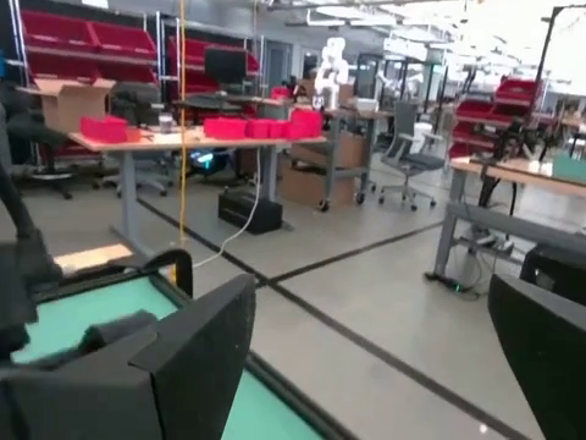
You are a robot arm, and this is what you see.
How much larger is the depth of point (36,29) than that of point (285,246)?
A. 0.57 m
B. 1.05 m
C. 0.31 m
Answer: A. 0.57 m
Which is the closer of the two, point (405,346) or point (538,34)?
A. point (405,346)
B. point (538,34)
Answer: A. point (405,346)
Estimate the camera's range to point (319,92).
A. 2.24 m
B. 5.07 m
C. 1.49 m
D. 3.37 m
Answer: D. 3.37 m
How much distance separates the camera from point (463,333)?
A. 1.46 m
B. 2.10 m
C. 1.02 m
Answer: B. 2.10 m
Give an estimate of the distance between point (36,29) and point (538,34).
A. 22.70 m
B. 2.35 m
C. 5.00 m
D. 10.65 m
Answer: C. 5.00 m
Where along the depth axis is point (26,32), counting from the camera?
A. 3.50 m
B. 5.16 m
Answer: A. 3.50 m
Compute the norm of the vector from point (319,92) to point (285,246).
A. 1.38 m
B. 0.79 m
Answer: A. 1.38 m
